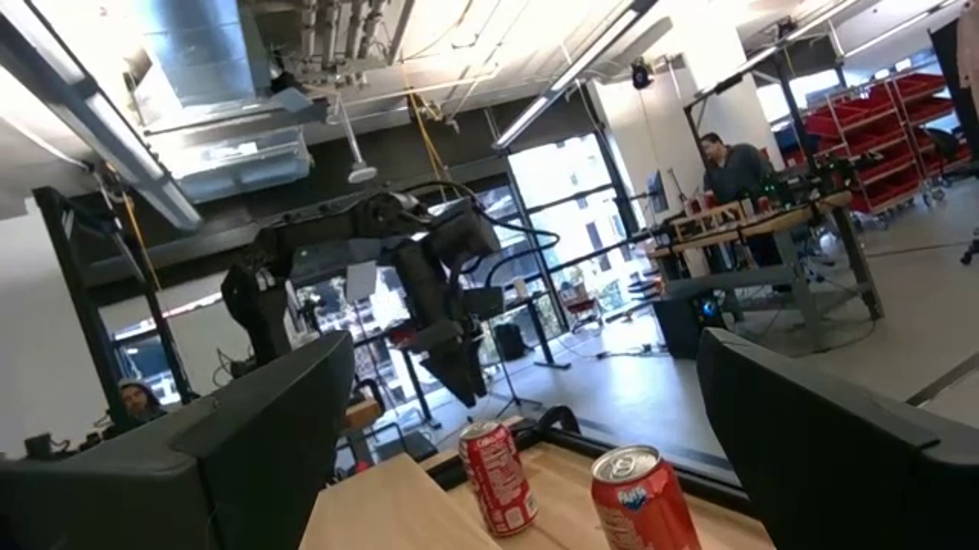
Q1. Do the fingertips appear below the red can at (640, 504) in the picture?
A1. No.

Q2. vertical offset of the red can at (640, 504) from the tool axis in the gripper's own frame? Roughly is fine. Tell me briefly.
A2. Moving 225 mm down aligns it.

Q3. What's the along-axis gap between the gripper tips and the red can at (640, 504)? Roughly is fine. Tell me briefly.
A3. About 181 mm, forward only.

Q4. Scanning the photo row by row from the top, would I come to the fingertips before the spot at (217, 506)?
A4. Yes.

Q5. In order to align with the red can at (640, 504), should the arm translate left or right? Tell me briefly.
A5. I'd say right.

